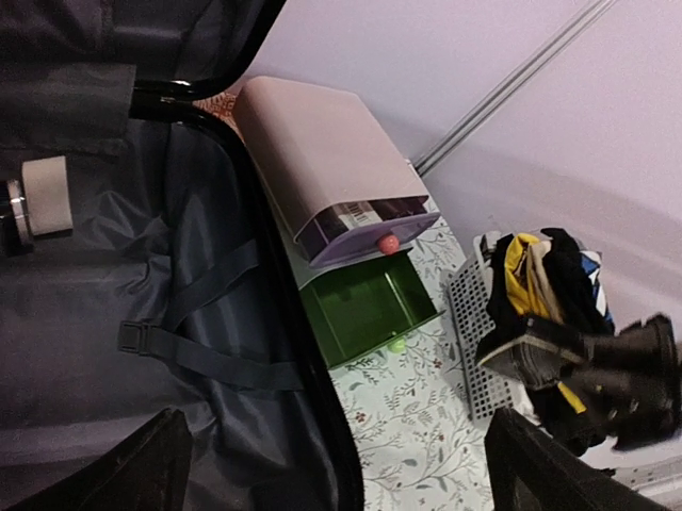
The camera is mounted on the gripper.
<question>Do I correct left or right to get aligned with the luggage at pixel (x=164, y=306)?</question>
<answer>Left</answer>
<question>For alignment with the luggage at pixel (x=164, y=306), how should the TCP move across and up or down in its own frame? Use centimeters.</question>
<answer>15.8 centimeters left and 8.8 centimeters down</answer>
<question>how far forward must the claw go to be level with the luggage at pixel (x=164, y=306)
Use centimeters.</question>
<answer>18.9 centimeters</answer>
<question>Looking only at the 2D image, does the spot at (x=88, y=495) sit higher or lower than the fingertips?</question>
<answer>Lower</answer>
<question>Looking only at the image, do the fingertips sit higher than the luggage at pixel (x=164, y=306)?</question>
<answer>No</answer>
